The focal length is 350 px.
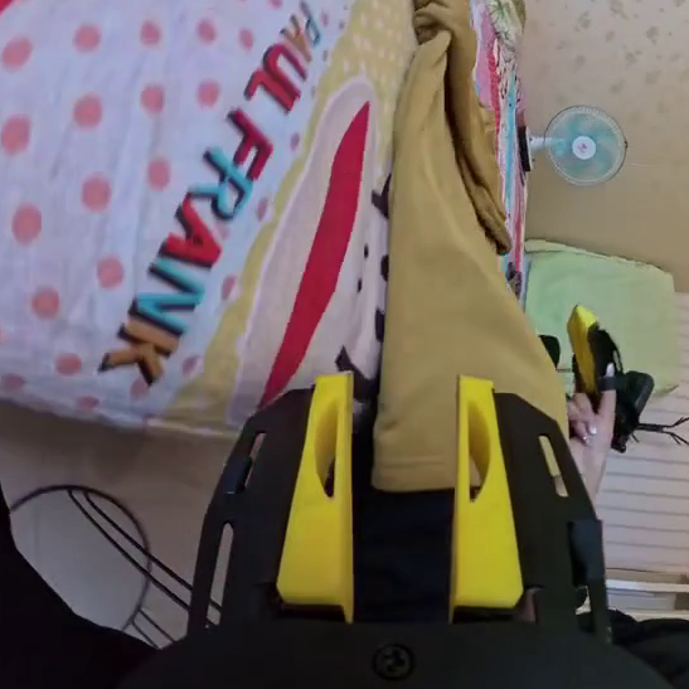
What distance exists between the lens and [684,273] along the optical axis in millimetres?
1763

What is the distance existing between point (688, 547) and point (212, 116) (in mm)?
3012

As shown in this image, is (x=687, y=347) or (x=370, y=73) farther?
(x=687, y=347)

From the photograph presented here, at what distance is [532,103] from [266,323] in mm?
1814

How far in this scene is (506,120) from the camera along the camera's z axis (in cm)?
88.3

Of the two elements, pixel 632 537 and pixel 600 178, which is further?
pixel 632 537

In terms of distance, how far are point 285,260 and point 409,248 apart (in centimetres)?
9.8

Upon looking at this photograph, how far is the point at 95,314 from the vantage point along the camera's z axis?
0.293 feet

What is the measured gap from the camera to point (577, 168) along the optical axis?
1.194 m

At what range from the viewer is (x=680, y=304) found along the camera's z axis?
1904 millimetres

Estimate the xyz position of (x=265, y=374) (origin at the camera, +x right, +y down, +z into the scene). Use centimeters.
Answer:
(-3.3, 1.2, 14.8)

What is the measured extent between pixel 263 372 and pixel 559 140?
1629 millimetres

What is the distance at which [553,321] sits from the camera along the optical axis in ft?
6.361

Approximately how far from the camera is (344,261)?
0.567 feet

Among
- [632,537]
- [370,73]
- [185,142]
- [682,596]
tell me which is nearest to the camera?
[185,142]

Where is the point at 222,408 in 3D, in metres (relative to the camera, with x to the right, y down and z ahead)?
(-0.052, 0.026, 0.145)

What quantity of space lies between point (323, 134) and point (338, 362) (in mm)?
110

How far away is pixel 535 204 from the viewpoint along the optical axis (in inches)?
72.91

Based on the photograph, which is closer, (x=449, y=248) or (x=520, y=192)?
(x=449, y=248)

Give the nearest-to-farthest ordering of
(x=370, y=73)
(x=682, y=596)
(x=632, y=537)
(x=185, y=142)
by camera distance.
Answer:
(x=185, y=142), (x=370, y=73), (x=682, y=596), (x=632, y=537)

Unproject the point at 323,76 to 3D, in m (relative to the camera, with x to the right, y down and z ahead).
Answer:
(-0.015, -0.120, 0.137)

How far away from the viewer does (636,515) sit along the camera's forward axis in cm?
164.3

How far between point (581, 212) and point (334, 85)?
2.247 metres
